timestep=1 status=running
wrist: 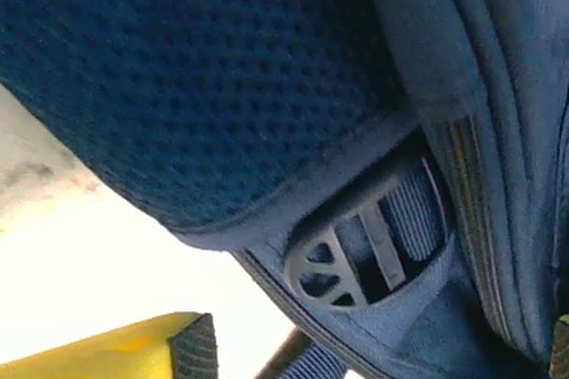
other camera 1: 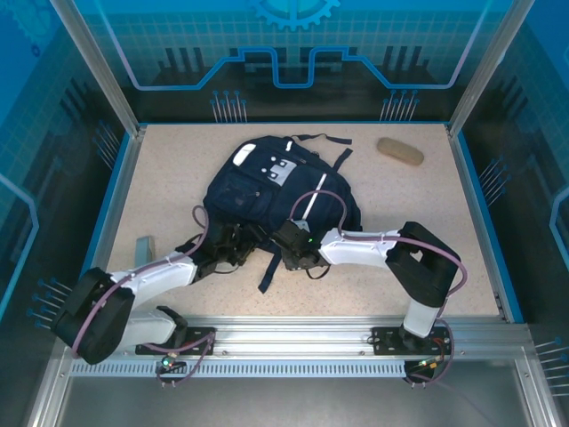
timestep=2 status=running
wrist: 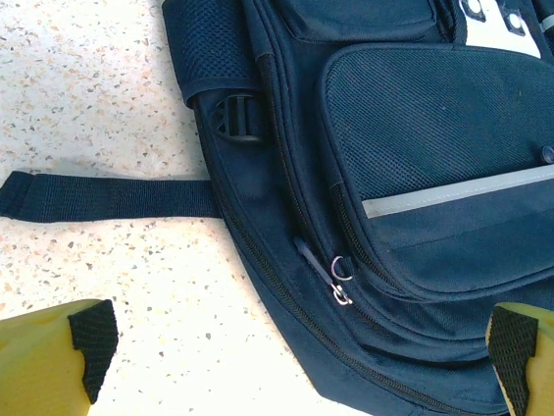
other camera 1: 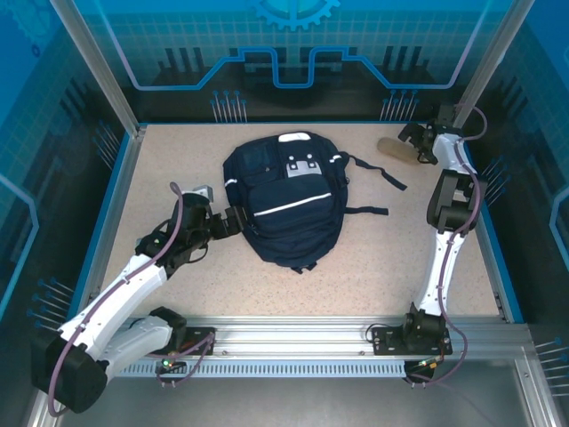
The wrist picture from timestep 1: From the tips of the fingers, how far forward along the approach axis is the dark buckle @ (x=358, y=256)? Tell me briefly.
About 3.0 cm.
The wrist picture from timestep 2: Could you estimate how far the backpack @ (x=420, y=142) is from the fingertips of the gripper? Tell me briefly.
roughly 17.5 cm
